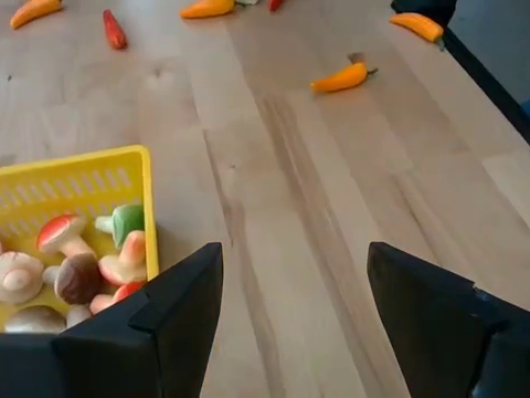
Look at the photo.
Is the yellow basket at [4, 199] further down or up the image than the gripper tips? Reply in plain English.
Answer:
The yellow basket at [4, 199] is further up in the image.
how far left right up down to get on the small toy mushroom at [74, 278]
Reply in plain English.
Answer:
Shift 112 mm to the left and 47 mm down.
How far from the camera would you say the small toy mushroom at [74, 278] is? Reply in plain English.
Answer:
Somewhere near 190 mm.
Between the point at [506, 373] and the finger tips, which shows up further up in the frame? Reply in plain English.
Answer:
The finger tips are further up in the frame.
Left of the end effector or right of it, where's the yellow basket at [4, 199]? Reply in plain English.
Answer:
Left, no doubt.
